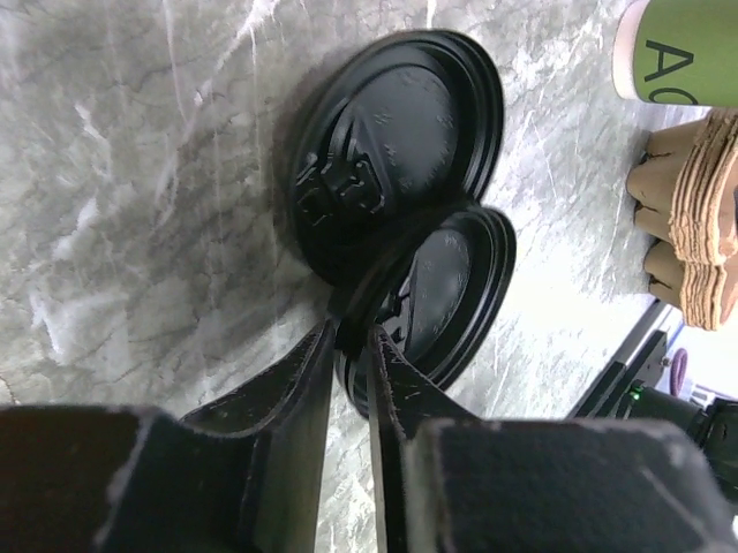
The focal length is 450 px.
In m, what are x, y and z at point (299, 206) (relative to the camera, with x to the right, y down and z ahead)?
(-0.024, -0.025, 0.157)

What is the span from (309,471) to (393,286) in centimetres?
7.4

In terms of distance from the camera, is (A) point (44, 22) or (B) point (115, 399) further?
(B) point (115, 399)

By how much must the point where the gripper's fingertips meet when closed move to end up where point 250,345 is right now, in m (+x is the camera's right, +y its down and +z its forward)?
(-0.037, 0.007, 0.017)

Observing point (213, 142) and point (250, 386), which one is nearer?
point (250, 386)

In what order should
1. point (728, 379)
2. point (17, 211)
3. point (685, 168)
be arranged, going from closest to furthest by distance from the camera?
point (17, 211), point (685, 168), point (728, 379)

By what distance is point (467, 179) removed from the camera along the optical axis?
0.19 meters

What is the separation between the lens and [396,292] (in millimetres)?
167

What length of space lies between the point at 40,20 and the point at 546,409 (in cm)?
37.0

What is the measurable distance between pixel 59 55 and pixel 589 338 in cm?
39.1

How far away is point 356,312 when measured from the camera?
0.15 meters

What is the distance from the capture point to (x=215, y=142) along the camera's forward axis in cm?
14.0

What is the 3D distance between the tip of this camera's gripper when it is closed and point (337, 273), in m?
0.03

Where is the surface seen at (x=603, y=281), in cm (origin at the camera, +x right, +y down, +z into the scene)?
(19.4, 0.2, 36.8)

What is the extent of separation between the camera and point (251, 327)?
16.5 cm

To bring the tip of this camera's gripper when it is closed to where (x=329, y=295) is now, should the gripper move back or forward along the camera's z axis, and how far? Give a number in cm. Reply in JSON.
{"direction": "forward", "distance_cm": 3.5}

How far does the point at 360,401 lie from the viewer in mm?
169

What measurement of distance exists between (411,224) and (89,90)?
0.351 ft

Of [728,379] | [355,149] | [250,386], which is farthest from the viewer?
[728,379]

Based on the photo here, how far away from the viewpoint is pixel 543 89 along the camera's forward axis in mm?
248

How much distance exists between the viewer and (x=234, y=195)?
14.8 cm

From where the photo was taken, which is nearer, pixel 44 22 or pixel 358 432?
pixel 44 22

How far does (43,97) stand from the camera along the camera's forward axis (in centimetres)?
11.0

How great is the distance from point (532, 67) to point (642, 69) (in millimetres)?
96

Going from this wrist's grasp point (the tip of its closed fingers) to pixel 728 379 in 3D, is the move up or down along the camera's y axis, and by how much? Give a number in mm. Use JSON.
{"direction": "down", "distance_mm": 133}

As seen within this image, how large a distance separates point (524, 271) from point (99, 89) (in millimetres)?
238

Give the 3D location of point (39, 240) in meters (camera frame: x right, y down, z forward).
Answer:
(-0.086, -0.010, 0.117)
